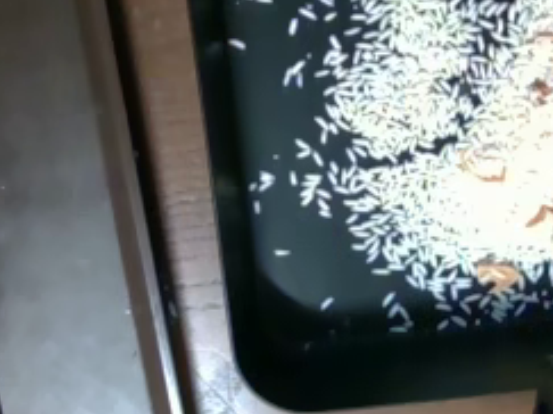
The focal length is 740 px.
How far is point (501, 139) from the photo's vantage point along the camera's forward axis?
28.2 cm

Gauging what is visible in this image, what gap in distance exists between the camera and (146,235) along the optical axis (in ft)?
0.95

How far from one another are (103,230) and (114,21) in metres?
0.08

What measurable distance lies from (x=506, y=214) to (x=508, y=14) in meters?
0.08

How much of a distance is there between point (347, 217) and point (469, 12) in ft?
0.30

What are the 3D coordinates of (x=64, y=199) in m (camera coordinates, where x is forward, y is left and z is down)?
(0.287, 0.083, -0.003)

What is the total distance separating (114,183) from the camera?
28.5cm

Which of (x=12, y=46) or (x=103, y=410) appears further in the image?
(x=103, y=410)

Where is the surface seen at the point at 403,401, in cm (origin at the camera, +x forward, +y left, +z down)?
(27.2, -4.5, 6.9)

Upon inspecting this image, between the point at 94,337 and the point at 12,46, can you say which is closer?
the point at 12,46

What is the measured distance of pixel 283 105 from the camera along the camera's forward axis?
0.28 meters

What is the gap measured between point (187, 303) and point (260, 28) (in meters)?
0.11

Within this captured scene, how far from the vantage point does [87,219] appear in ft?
0.94

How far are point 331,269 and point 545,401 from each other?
199 millimetres

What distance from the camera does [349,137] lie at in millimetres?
283

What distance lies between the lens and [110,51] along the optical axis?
0.28 meters

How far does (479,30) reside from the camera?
0.904 ft

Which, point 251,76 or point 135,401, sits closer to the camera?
point 251,76

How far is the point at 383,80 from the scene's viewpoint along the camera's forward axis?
0.916 ft

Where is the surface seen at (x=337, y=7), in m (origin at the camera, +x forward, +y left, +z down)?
(0.274, -0.023, -0.075)

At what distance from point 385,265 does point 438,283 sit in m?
0.02
